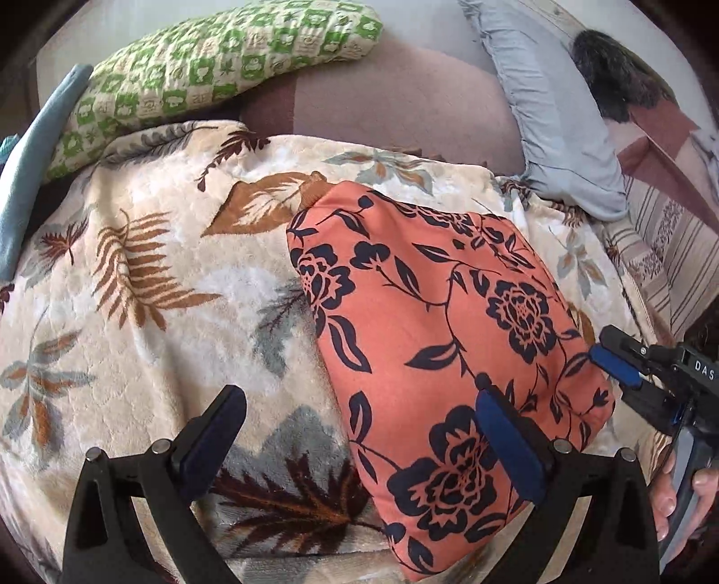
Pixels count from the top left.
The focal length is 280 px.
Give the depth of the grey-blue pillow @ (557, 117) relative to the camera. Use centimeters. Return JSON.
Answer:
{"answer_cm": 29.8}
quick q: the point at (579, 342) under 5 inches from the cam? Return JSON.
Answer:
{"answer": false}
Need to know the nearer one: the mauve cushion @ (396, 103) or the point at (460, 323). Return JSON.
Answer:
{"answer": "point at (460, 323)"}
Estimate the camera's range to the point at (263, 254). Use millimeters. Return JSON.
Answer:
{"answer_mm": 231}
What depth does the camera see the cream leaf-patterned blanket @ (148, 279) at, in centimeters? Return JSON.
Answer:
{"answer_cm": 18.9}
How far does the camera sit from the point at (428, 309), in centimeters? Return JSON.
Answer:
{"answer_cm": 16.0}
